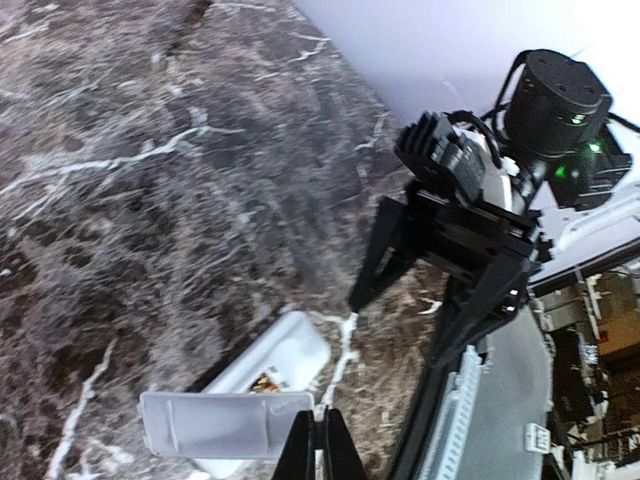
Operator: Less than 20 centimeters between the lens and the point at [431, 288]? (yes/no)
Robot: No
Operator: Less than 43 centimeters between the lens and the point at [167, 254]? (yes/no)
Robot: Yes
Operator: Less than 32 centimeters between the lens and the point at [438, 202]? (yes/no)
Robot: Yes
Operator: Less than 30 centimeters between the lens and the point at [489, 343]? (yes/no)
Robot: No
